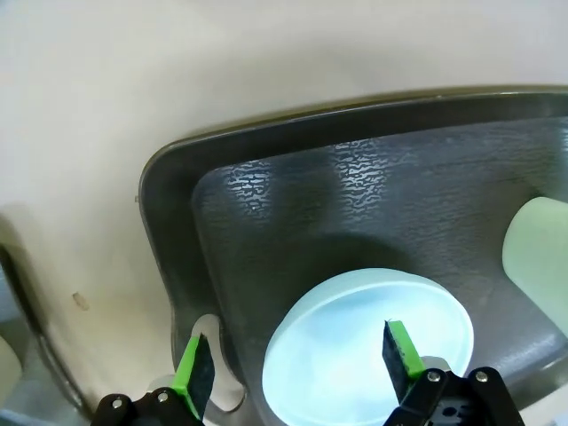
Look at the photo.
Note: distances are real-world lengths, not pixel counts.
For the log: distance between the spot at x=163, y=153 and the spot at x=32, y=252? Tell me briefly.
I'd say 11.5cm.
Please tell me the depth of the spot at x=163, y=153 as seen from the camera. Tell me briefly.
The spot at x=163, y=153 sits about 14.6cm away.
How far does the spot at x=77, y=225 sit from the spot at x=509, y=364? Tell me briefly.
Somewhere around 38.0cm.
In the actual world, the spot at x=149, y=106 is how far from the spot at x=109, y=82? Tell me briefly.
I'd say 2.7cm.
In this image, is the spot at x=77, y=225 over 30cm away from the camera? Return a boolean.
False
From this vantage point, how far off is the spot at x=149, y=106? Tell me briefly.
The camera is 14.6cm from the spot at x=149, y=106.
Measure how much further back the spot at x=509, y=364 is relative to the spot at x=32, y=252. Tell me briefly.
Estimated 7.6cm.
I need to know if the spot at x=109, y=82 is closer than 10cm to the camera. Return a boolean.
False
